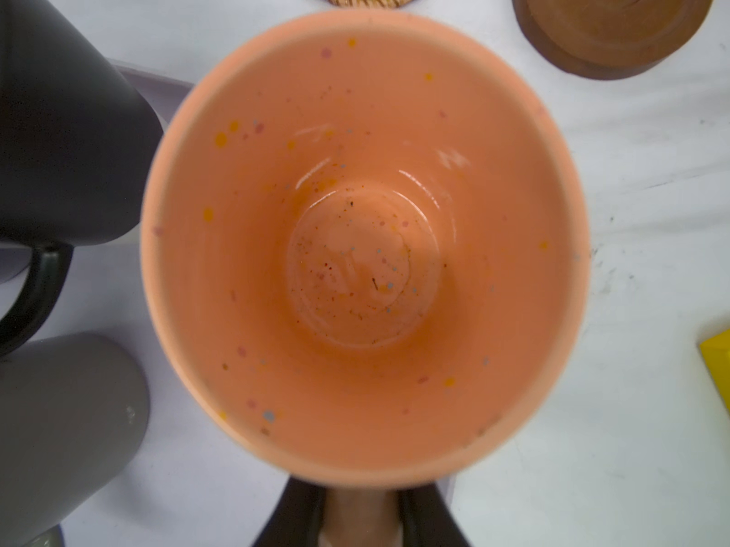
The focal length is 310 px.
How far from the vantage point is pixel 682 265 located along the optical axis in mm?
176

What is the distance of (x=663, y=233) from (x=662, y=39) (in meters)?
0.102

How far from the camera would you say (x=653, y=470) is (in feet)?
0.566

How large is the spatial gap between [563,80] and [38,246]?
26.7 centimetres

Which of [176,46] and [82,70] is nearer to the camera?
[82,70]

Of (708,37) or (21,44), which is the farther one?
(708,37)

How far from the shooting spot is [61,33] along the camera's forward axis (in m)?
0.081

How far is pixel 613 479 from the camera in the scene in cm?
17.2

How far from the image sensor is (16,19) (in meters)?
0.067

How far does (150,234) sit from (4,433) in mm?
106

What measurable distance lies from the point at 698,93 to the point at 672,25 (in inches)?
1.56

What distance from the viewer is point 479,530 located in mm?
170

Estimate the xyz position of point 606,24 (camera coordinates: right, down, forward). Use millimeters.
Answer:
(138, -133, 172)

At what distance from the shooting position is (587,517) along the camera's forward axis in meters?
0.171

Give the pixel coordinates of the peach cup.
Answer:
[358,236]

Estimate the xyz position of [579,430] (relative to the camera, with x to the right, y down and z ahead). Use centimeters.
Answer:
(11.7, 7.9, 17.2)

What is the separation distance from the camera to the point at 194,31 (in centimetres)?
17.5

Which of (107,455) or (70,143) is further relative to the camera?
(107,455)
